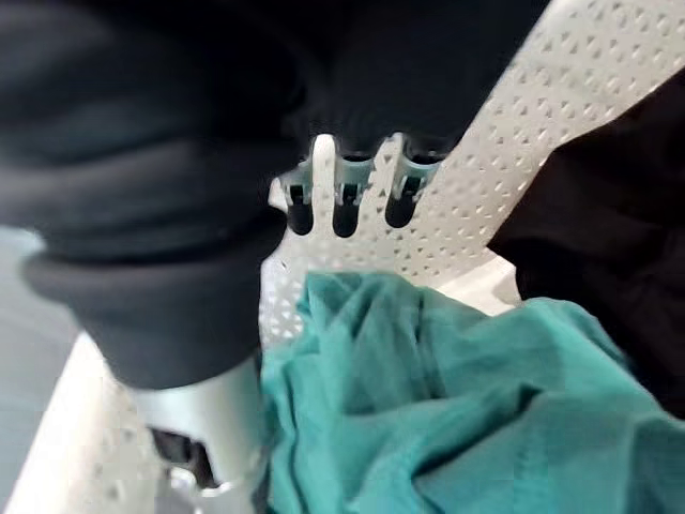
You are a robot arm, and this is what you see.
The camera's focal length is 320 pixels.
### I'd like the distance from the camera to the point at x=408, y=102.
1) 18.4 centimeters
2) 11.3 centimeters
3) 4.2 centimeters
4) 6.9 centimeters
4

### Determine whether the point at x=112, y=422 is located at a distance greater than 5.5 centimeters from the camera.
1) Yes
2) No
1

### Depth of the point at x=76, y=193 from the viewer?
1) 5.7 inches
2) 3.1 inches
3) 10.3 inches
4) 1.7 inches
4

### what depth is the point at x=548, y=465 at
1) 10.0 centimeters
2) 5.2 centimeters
1

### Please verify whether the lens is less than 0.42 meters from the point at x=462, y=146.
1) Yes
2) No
1

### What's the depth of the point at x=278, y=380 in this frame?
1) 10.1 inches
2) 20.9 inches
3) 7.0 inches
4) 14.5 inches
3

